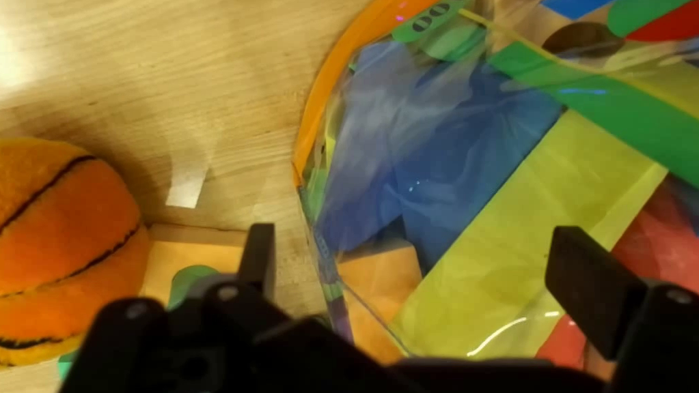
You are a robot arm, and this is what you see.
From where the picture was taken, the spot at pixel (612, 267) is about 13.3 cm away.
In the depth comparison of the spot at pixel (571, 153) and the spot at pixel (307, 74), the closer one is the spot at pixel (571, 153).
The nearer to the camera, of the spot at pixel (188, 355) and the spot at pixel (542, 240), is the spot at pixel (188, 355).
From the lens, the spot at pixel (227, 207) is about 35.0 cm away.
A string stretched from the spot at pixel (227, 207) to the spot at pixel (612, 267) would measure 26.6 cm.
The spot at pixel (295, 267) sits 38.5 cm from the camera.
